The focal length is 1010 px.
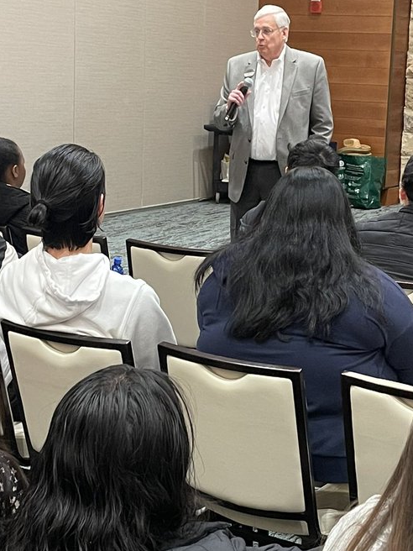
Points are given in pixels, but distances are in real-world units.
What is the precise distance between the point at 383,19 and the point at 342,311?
25.1ft

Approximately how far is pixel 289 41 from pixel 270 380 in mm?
8265

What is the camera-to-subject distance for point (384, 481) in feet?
7.38

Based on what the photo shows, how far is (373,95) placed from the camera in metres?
9.64

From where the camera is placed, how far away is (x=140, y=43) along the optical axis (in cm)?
870

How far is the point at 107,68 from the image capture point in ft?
27.5

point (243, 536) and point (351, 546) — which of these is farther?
point (243, 536)

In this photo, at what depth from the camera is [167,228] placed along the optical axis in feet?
26.8

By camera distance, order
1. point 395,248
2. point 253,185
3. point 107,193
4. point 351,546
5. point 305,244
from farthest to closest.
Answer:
point 107,193, point 253,185, point 395,248, point 305,244, point 351,546

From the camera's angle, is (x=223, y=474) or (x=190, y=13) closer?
(x=223, y=474)

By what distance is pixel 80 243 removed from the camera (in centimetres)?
281

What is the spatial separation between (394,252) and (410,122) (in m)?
6.68

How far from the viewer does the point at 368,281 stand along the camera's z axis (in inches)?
96.9

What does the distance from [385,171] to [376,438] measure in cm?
773

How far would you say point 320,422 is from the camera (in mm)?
2501

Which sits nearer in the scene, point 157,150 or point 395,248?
point 395,248

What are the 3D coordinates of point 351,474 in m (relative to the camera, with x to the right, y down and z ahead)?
(0.33, 0.45, 2.31)

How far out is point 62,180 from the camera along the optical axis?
2723mm

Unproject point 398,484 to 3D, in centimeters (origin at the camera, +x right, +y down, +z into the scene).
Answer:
(24, 26, 126)

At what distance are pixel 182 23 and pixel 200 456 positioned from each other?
284 inches

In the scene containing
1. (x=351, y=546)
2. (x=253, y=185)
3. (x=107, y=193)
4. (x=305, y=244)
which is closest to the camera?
(x=351, y=546)

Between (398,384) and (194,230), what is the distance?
6044mm

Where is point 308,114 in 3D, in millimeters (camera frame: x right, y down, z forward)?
(607, -958, 5959)
